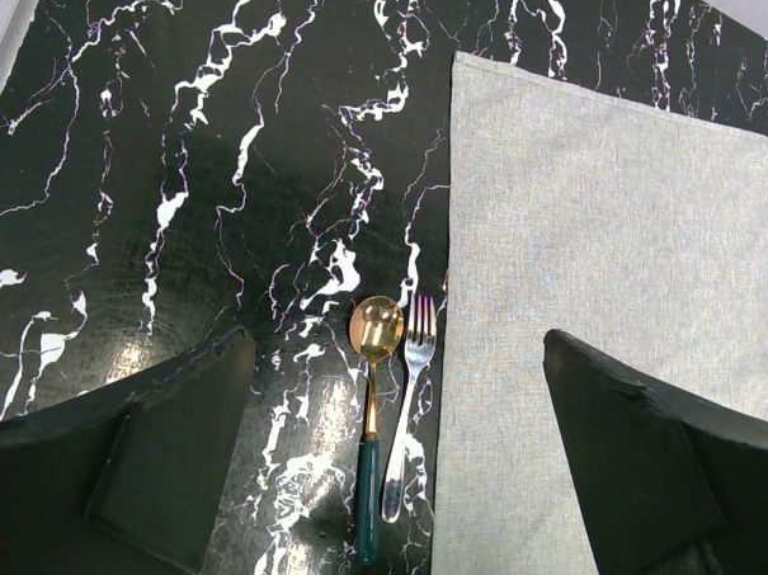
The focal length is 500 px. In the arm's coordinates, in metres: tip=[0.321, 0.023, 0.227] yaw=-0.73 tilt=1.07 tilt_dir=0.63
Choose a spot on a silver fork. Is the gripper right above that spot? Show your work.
Silver fork: pixel (422, 333)
Where the gripper would land: (295, 347)
Error right in the picture ≈ 0.093 m
Error up in the picture ≈ 0.012 m
Picture right, in the arm's axes = (cos(yaw), sin(yaw)) = (cos(-0.73), sin(-0.73)) = (0.745, -0.667)
Picture up, in the arm's axes = (-sin(yaw), cos(yaw)) = (0.667, 0.745)
Move = error right * picture right + error up * picture up = 0.093 * (0.745, -0.667) + 0.012 * (0.667, 0.745) = (0.077, -0.053) m
New position = tip + move = (0.321, 0.023) + (0.077, -0.053) = (0.398, -0.030) m
Distance to move = sqrt(0.077^2 + (-0.053)^2) = 0.093 m
Lined up (within 0.02 m)? 0.093 >= 0.02, so no
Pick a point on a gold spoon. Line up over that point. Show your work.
Gold spoon: pixel (376, 324)
Where the gripper would land: (295, 347)
Error right in the picture ≈ 0.053 m
Error up in the picture ≈ 0.016 m
Picture right, in the arm's axes = (cos(yaw), sin(yaw)) = (cos(-0.73), sin(-0.73)) = (0.745, -0.667)
Picture up, in the arm's axes = (-sin(yaw), cos(yaw)) = (0.667, 0.745)
Move = error right * picture right + error up * picture up = 0.053 * (0.745, -0.667) + 0.016 * (0.667, 0.745) = (0.050, -0.023) m
New position = tip + move = (0.321, 0.023) + (0.050, -0.023) = (0.371, 0.000) m
Distance to move = sqrt(0.050^2 + (-0.023)^2) = 0.055 m
Lined up to begin with (within 0.02 m)? 0.055 >= 0.02, so no
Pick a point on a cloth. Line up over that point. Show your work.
Cloth: pixel (644, 231)
Where the gripper would land: (295, 347)
Error right in the picture ≈ 0.328 m
Error up in the picture ≈ 0.116 m
Picture right, in the arm's axes = (cos(yaw), sin(yaw)) = (cos(-0.73), sin(-0.73)) = (0.745, -0.667)
Picture up, in the arm's axes = (-sin(yaw), cos(yaw)) = (0.667, 0.745)
Move = error right * picture right + error up * picture up = 0.328 * (0.745, -0.667) + 0.116 * (0.667, 0.745) = (0.322, -0.132) m
New position = tip + move = (0.321, 0.023) + (0.322, -0.132) = (0.643, -0.109) m
Distance to move = sqrt(0.322^2 + (-0.132)^2) = 0.348 m
Lined up to begin with (within 0.02 m)? 0.348 >= 0.02, so no
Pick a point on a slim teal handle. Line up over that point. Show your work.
Slim teal handle: pixel (368, 517)
Where the gripper would land: (295, 347)
Error right in the picture ≈ 0.055 m
Error up in the picture ≈ -0.117 m
Picture right, in the arm's axes = (cos(yaw), sin(yaw)) = (cos(-0.73), sin(-0.73)) = (0.745, -0.667)
Picture up, in the arm's axes = (-sin(yaw), cos(yaw)) = (0.667, 0.745)
Move = error right * picture right + error up * picture up = 0.055 * (0.745, -0.667) + (-0.117) * (0.667, 0.745) = (-0.037, -0.124) m
New position = tip + move = (0.321, 0.023) + (-0.037, -0.124) = (0.284, -0.101) m
Distance to move = sqrt((-0.037)^2 + (-0.124)^2) = 0.129 m
Lined up to begin with (within 0.02 m)? 0.129 >= 0.02, so no
